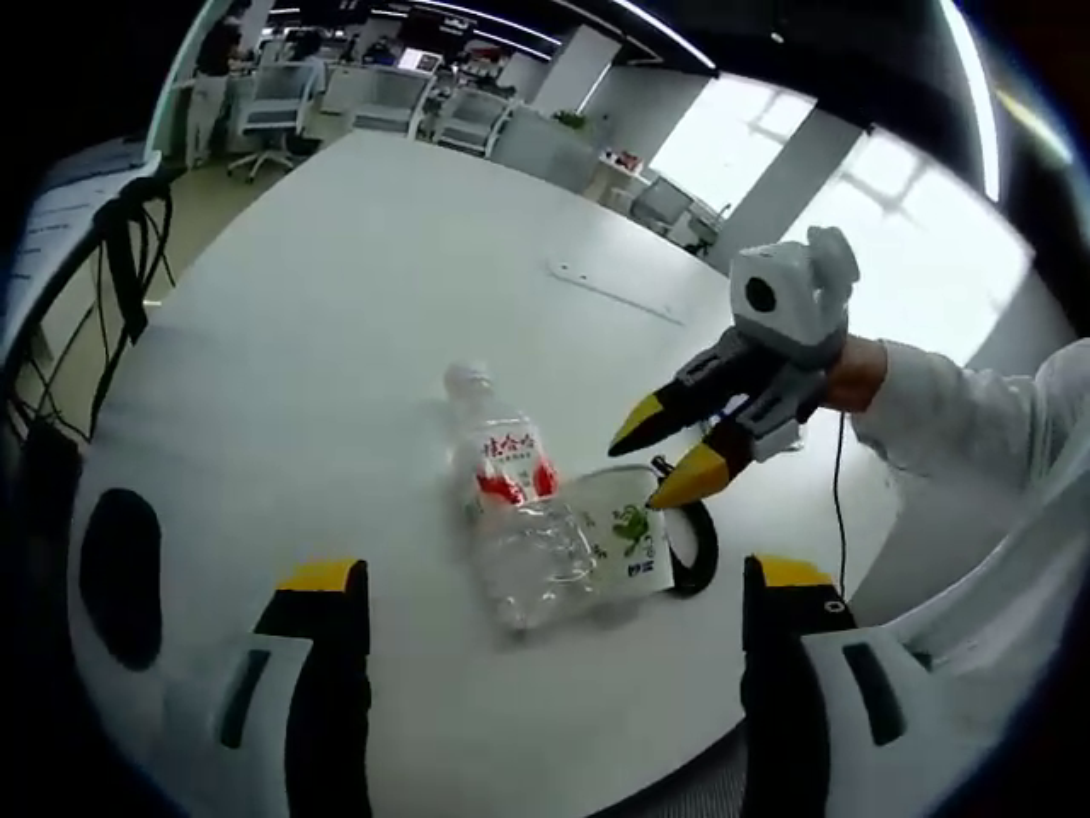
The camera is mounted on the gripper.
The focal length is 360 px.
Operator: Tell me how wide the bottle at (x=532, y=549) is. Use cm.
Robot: 5.7
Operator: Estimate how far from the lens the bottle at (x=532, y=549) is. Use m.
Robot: 0.180
